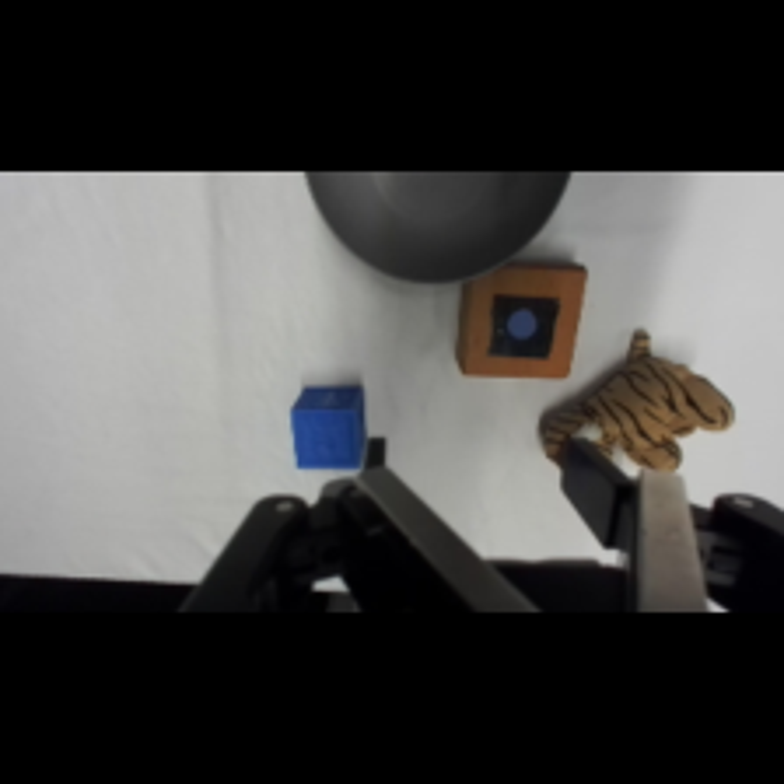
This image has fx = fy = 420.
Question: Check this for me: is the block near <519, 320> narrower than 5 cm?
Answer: no

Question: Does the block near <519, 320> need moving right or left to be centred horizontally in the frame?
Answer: left

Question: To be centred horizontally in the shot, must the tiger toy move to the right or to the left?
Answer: left

